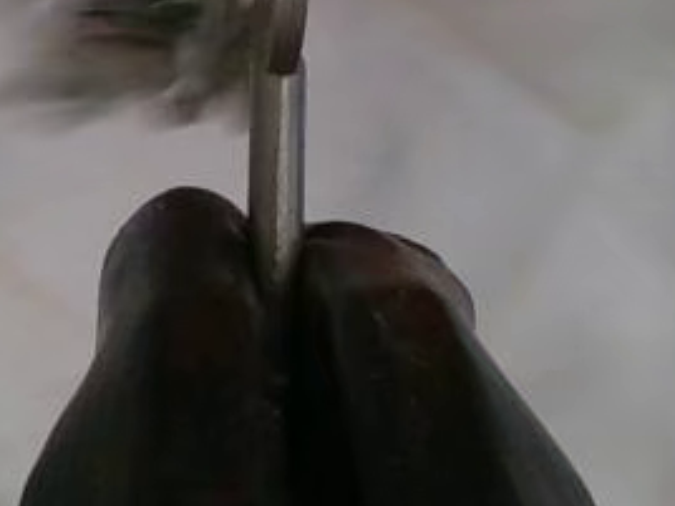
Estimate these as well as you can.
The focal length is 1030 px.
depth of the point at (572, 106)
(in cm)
69.3 centimeters
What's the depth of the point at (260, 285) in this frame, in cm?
8.3 centimeters
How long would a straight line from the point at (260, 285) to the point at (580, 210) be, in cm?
62.0 centimeters
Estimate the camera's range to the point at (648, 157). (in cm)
69.6 centimeters
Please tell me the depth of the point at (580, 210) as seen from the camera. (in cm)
68.1 centimeters
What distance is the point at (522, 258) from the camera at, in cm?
67.1 centimeters
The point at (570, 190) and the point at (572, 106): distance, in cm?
5.7 centimeters
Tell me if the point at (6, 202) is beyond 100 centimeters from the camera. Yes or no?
No
